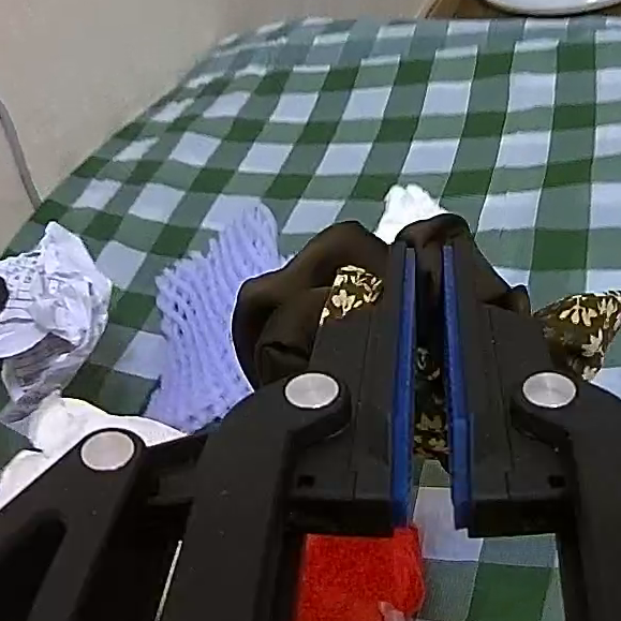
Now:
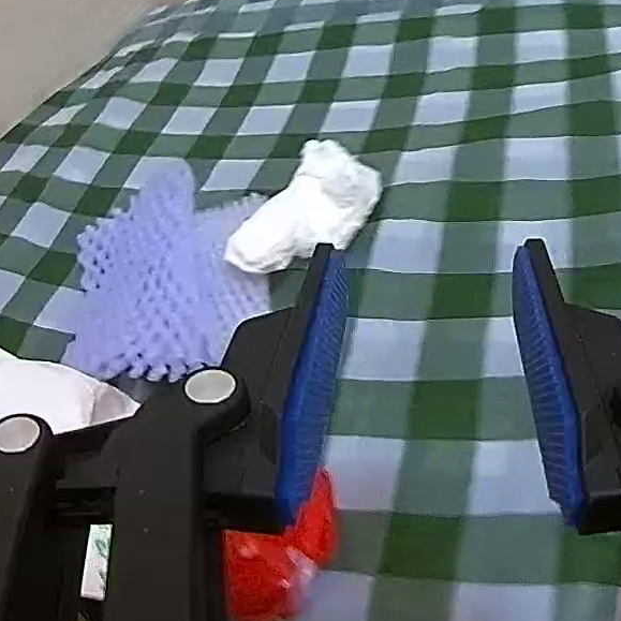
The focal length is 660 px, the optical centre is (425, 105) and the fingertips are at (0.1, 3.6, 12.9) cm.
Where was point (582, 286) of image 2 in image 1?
out of view
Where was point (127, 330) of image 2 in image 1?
[213, 379]
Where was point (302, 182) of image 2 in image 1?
[387, 229]
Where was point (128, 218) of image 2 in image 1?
[208, 261]
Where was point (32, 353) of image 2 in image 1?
[115, 400]
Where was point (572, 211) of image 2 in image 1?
out of view
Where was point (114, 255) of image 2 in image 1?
[195, 300]
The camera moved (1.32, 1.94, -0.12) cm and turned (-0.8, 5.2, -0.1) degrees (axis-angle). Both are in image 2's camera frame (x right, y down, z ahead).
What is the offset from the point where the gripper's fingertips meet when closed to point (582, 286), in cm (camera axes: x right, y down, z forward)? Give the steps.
Same point in image 1: out of view, so can't triangulate
Depth by eye ≈ 26.5 cm
Right of the camera ≈ 6.6 cm
Down from the camera ≈ 7.7 cm
From the fingertips = (right, down, depth) − fingertips = (6.6, 7.7, 26.5) − (0.1, 3.6, 12.9) = (6.5, 4.1, 13.6) cm
Is that point where the fingertips would close? no
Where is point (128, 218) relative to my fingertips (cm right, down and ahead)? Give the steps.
Same point in image 1: (208, 261)
Lens distortion: significant, but it mostly cancels in the depth
With the camera's turn undone = (208, 261) rotated by (0.8, -5.2, 0.1) degrees = (140, 256)
Shift in y = 256 − 218 = 38 px
Pixels from centre = 256 − 105 = 151 px
Depth = (focal length × move down − pixels from centre × move ahead) / shift = (660 × 1.94 − 151 × (-0.12)) / 38 = (1280.4 − (-18.12)) / 38 = 1298.52 / 38 = 34.2 cm
Right of the camera ≈ -16.8 cm
Down from the camera ≈ 6.4 cm
From the fingertips = (right, down, depth) − fingertips = (-16.8, 6.4, 34.2) − (0.1, 3.6, 12.9) = (-16.9, 2.8, 21.3) cm
Is that point where the fingertips would close? no
